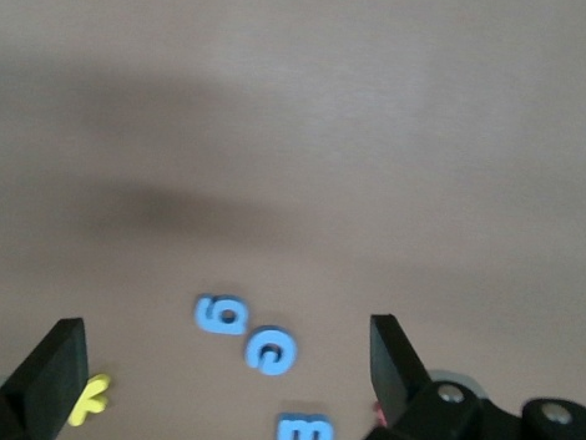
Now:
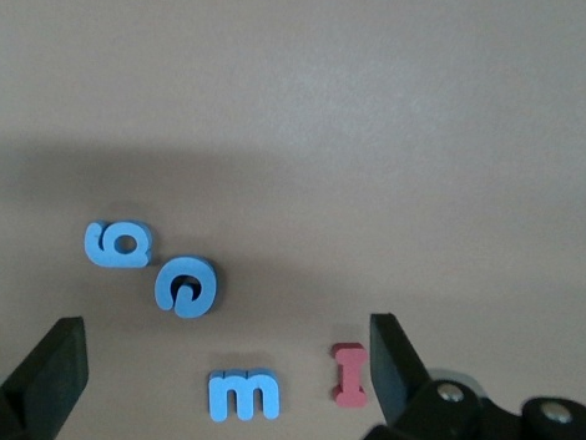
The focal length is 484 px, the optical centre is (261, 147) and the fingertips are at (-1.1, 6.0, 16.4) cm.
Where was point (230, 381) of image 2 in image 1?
[296, 423]
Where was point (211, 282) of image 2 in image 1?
[290, 349]
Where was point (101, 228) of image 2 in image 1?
[210, 302]
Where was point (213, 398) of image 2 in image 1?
[281, 435]
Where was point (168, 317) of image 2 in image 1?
[256, 373]
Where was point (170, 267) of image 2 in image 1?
[260, 336]
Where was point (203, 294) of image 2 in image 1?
[284, 358]
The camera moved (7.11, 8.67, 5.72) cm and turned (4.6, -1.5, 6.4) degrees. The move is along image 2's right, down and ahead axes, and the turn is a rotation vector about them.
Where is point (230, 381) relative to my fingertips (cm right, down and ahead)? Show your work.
Match in image 1: (296, 423)
Lens distortion: small
With the camera's turn undone = (296, 423) rotated by (-4.6, 1.5, -6.4) degrees = (345, 471)
Parallax in x = 345 - 230 = 115 px
Pixels from centre = 345 - 261 = 84 px
Depth = (focal length * move right - pixels from centre * move ahead) / parallax = (484 * 7.11 - 84 * 5.72) / 115 = (3441.24 - 480.48) / 115 = 2960.76 / 115 = 25.7 cm
Right of the camera = (x - centre x) * depth / focal length = (230 - 261) * 25.7 / 484 = -1.6 cm
Down from the camera = (y - centre y) * depth / focal length = (381 - 147) * 25.7 / 484 = 12.4 cm
Offset = (right, down, depth) - fingertips = (-1.6, 12.4, 25.7) - (-1.1, 6.0, 16.4) = (-0.5, 6.4, 9.3) cm
Between the fingers? no
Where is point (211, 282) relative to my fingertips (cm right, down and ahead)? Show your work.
Match in image 1: (290, 349)
Lens distortion: small
With the camera's turn undone = (290, 349) rotated by (-4.6, 1.5, -6.4) degrees = (330, 391)
Parallax in x = 330 - 211 = 119 px
Pixels from centre = 330 - 261 = 69 px
Depth = (focal length * move right - pixels from centre * move ahead) / parallax = (484 * 7.11 - 69 * 5.72) / 119 = (3441.24 - 394.68) / 119 = 3046.56 / 119 = 25.6 cm
Right of the camera = (x - centre x) * depth / focal length = (211 - 261) * 25.6 / 484 = -2.6 cm
Down from the camera = (y - centre y) * depth / focal length = (282 - 147) * 25.6 / 484 = 7.1 cm
Offset = (right, down, depth) - fingertips = (-2.6, 7.1, 25.6) - (-1.1, 6.0, 16.4) = (-1.5, 1.1, 9.2) cm
Between the fingers? no
